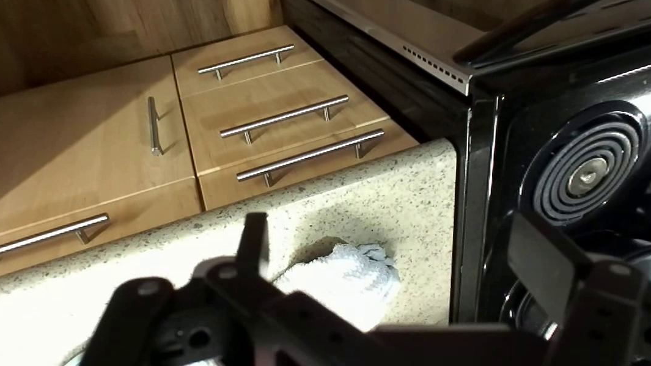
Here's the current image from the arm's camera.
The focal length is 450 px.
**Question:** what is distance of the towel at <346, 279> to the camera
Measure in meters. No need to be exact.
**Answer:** Approximately 0.51 meters.

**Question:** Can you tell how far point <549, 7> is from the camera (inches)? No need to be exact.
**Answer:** Approximately 21 inches.

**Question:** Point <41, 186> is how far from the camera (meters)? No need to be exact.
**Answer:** Approximately 0.69 meters.

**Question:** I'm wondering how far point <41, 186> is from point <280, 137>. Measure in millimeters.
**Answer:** Approximately 385 millimeters.

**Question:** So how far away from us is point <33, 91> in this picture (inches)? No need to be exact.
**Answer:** Approximately 42 inches.

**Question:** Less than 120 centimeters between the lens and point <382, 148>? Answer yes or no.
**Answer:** Yes.

